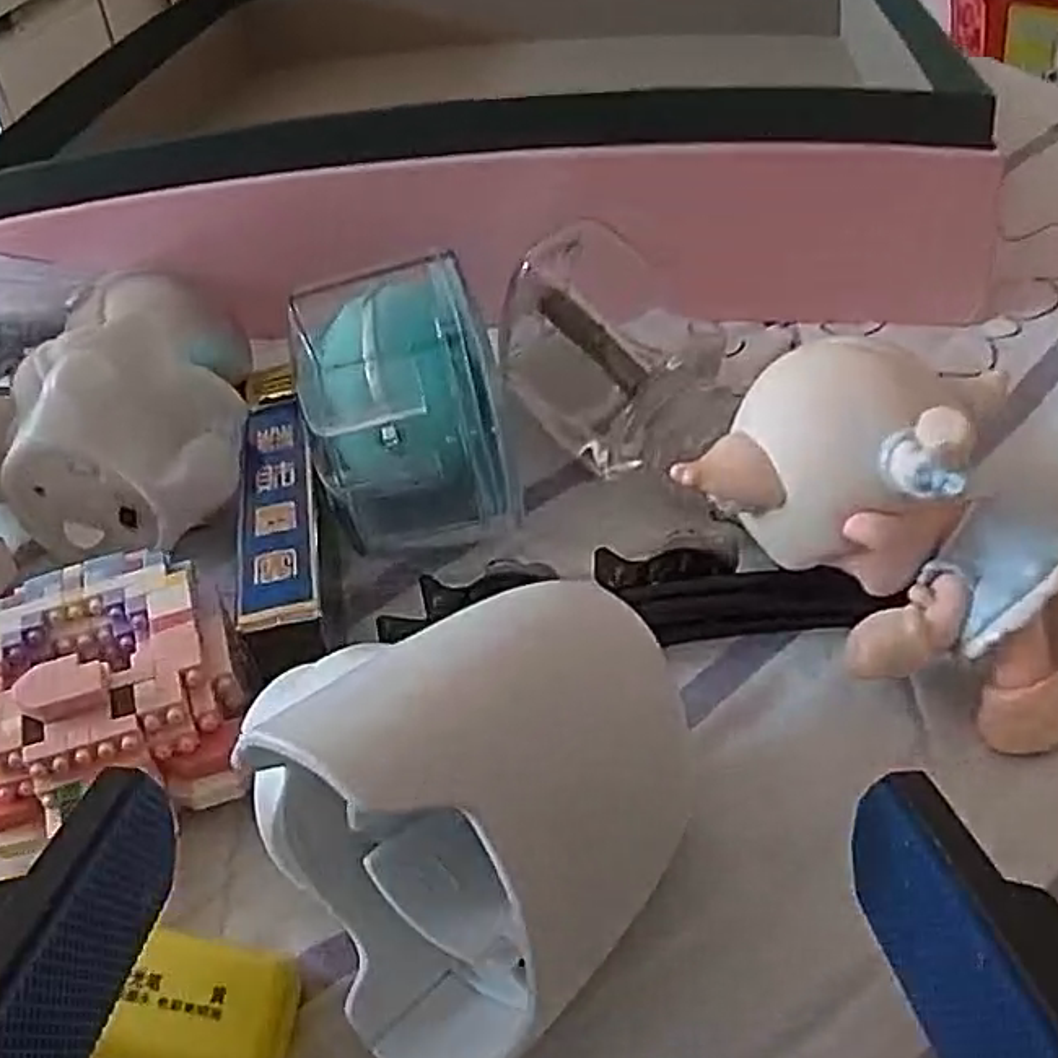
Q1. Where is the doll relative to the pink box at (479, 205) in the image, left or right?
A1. right

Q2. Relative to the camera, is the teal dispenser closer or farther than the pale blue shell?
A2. farther

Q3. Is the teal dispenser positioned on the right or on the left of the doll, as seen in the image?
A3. left

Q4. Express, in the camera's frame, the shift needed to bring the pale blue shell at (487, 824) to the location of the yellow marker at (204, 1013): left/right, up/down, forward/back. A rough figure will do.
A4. left: 4 centimeters / down: 3 centimeters / forward: 2 centimeters

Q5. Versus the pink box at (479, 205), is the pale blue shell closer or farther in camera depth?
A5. closer

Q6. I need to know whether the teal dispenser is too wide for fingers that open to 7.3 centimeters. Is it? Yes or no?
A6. no

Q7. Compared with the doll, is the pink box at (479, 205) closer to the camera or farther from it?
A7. farther

